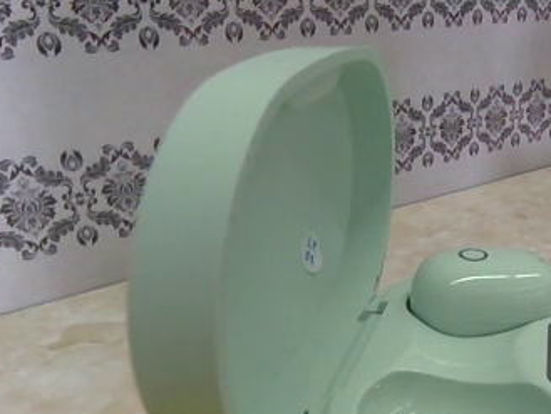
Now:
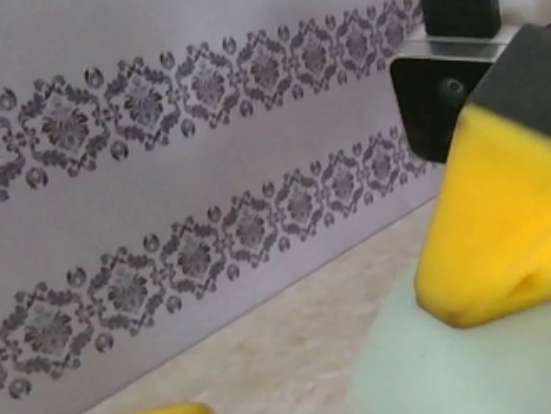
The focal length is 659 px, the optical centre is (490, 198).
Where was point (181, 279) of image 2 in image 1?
[439, 140]
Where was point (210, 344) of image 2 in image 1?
[446, 200]
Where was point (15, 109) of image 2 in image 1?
out of view
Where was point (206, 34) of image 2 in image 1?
out of view
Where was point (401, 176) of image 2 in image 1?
out of view
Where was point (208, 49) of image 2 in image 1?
out of view
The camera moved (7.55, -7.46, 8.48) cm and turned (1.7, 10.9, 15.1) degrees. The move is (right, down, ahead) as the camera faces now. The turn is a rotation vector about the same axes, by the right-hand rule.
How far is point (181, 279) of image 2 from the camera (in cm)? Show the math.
Same point in image 1: (439, 140)
Lens distortion: small
With the camera's turn undone = (439, 140) rotated by (-1.7, -10.9, -15.1) degrees = (300, 190)
Disparity in x = 300 - 181 = 119 px
Pixels from centre = 300 - 490 = -190 px
Depth = (focal length · move right - pixels from centre · move ahead) / disparity = (659 · 7.55 - (-190) · 8.48) / 119 = (4975.45 - (-1611.2)) / 119 = 6586.65 / 119 = 55.3 cm
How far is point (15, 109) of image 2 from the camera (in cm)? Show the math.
Same point in image 1: out of view, so can't triangulate
Estimated depth ≈ 43.3 cm
